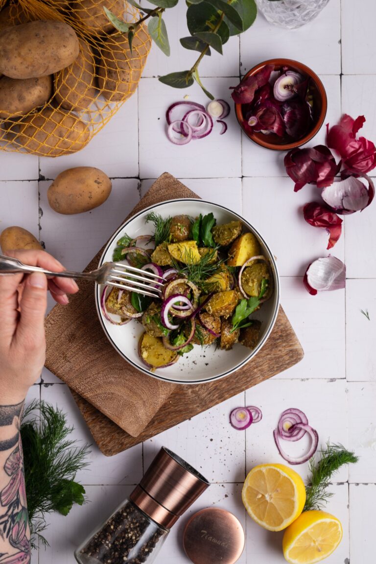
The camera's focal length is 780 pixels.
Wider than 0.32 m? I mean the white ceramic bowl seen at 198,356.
No.

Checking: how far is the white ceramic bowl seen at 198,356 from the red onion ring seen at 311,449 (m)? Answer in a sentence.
The white ceramic bowl seen at 198,356 and the red onion ring seen at 311,449 are 0.164 m apart.

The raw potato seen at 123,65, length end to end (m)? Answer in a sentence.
The real-world length of the raw potato seen at 123,65 comes to approximately 0.080 m.

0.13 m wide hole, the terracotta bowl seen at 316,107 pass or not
Yes.

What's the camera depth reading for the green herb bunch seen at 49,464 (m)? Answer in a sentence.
Looking through the camera, the green herb bunch seen at 49,464 is about 0.786 m away.

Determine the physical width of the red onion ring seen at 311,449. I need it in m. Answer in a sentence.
To grasp the red onion ring seen at 311,449, the gripper must open about 0.044 m.

